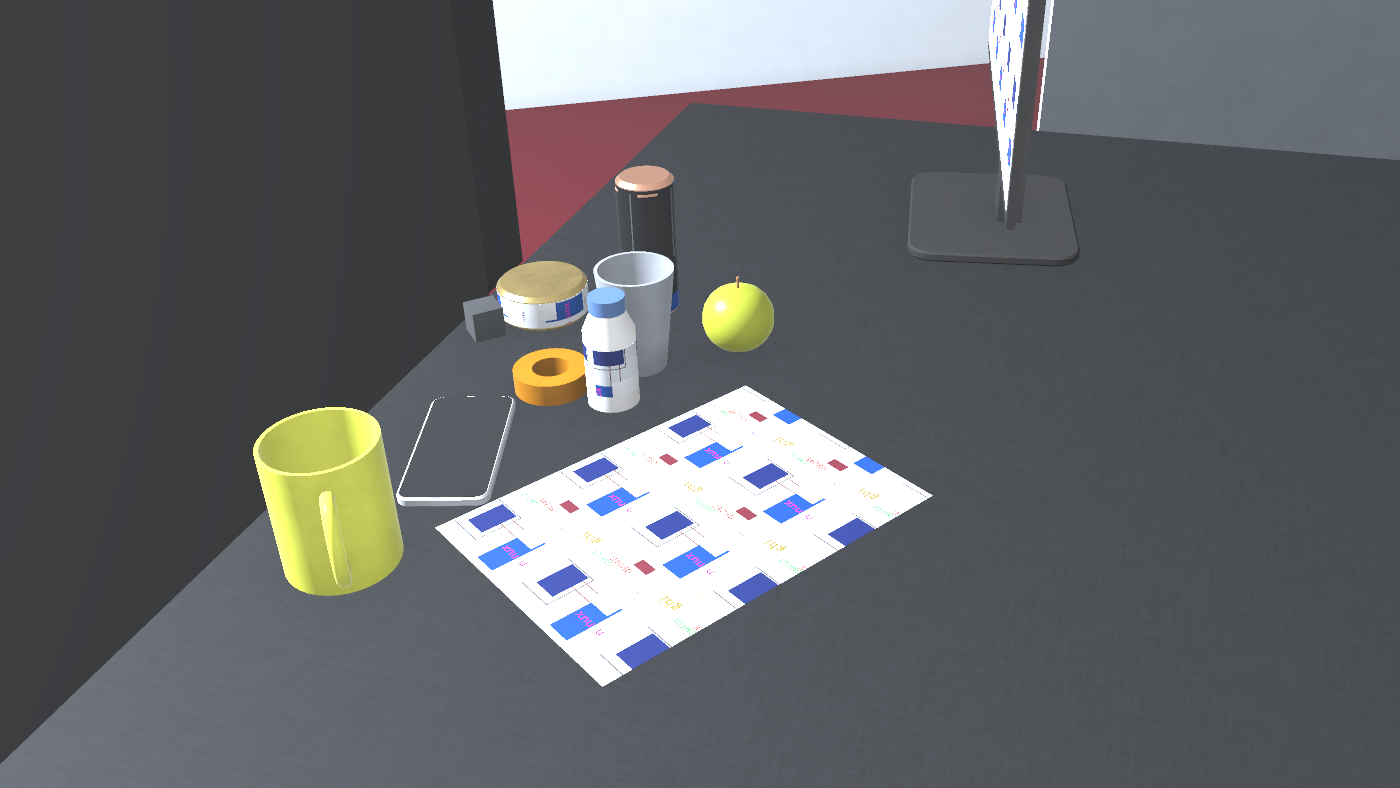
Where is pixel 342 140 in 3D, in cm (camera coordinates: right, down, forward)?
(-44.7, -31.7, 155.8)

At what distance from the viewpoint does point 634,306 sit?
1031 mm

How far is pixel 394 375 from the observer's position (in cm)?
175.5

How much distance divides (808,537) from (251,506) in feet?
2.844

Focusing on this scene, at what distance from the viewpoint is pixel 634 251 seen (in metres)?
1.076

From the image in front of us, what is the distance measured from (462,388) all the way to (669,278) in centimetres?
20.3

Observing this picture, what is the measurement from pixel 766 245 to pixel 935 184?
9.17 inches

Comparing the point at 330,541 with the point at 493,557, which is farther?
the point at 493,557

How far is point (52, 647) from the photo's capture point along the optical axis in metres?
1.225

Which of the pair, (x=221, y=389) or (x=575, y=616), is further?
(x=221, y=389)

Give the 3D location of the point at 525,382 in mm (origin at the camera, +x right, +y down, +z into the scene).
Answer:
(-145, -10, 1037)

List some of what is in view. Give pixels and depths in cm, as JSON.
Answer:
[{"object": "mug", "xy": [330, 500], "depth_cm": 78.9}]

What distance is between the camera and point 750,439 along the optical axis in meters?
0.987

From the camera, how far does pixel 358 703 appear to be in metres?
0.756

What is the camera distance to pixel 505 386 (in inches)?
42.10

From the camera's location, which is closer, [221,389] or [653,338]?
[653,338]

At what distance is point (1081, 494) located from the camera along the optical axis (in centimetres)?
91.3

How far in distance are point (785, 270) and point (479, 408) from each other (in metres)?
0.371
